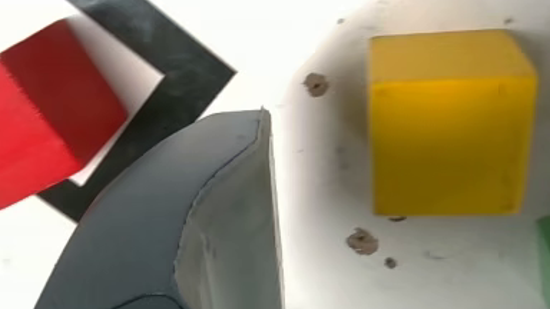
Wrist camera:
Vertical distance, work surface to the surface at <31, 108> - 4 centimeters
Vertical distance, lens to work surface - 17 centimeters
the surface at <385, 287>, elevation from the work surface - 0 centimeters
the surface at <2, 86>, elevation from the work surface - 4 centimeters
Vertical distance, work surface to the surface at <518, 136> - 4 centimeters
